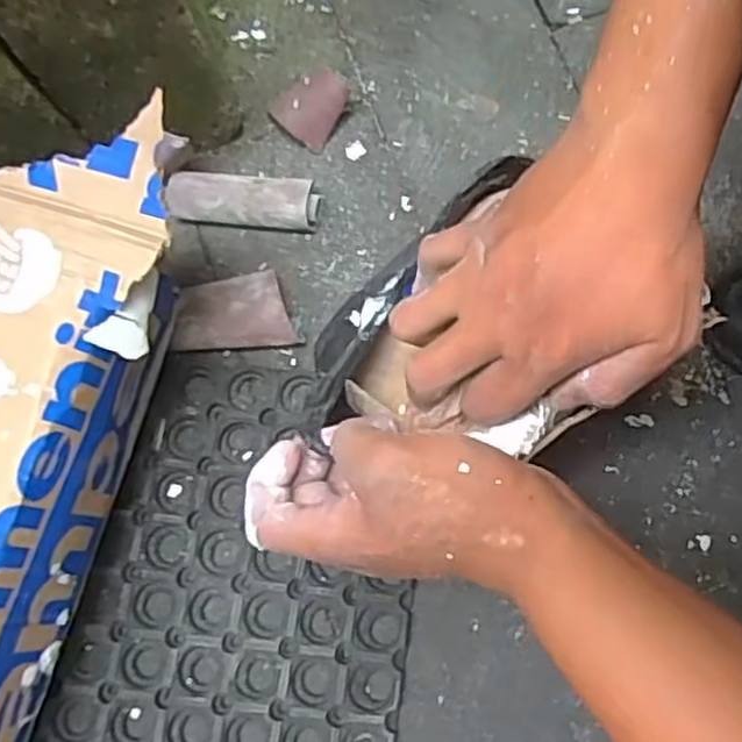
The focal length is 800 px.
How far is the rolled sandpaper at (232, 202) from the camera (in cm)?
57.5
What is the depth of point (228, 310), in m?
0.541
